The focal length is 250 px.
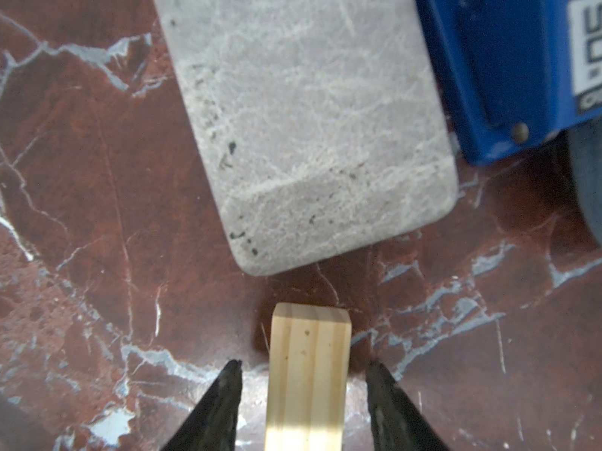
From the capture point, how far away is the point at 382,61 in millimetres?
66

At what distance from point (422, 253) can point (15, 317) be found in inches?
7.05

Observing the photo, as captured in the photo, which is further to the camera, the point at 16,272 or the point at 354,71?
the point at 16,272

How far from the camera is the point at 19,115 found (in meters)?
0.107

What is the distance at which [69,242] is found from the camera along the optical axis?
0.359ft

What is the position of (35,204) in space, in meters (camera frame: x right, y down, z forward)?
(-0.114, -0.008, 0.109)

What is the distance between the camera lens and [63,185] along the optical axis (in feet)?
0.354

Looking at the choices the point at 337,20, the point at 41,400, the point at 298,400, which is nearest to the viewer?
the point at 337,20

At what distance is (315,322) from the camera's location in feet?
0.301

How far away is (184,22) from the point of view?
0.220 feet

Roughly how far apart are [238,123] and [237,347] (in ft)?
0.280

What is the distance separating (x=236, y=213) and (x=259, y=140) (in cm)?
1.9

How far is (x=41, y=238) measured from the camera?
4.33 inches

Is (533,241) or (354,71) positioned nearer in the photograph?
(354,71)

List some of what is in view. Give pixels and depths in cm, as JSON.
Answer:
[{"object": "loose wood plank", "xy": [309, 375], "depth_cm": 9.3}, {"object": "grey slab", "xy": [312, 129], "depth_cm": 6.7}]

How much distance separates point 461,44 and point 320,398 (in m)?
0.127

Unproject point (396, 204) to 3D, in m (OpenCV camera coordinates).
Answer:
(0.025, -0.005, 0.068)

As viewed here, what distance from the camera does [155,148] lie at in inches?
4.13
